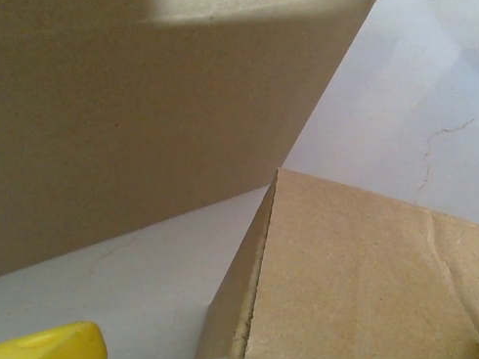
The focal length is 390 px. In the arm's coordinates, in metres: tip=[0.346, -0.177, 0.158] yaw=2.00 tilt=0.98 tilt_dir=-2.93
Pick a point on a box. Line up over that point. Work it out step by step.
Box: at (357, 301)
Going straight down, the gripper lands at: (293, 341)
Offset right in the picture ≈ 0.014 m
Offset up in the picture ≈ 0.008 m
Picture right, in the arm's axes = (cos(yaw), sin(yaw)) = (cos(2.00), sin(2.00)) = (-0.416, 0.909)
Picture up, in the arm's axes = (-sin(yaw), cos(yaw)) = (-0.909, -0.416)
Move = offset right * picture right + offset up * picture up = 0.014 * (-0.416, 0.909) + 0.008 * (-0.909, -0.416) = (-0.013, 0.009) m
New position = tip + move = (0.346, -0.177) + (-0.013, 0.009) = (0.333, -0.168) m
Length of the move = sqrt((-0.013)^2 + 0.009^2) = 0.016 m
Lined up before moving (within 0.02 m)? 0.016 < 0.02, so yes
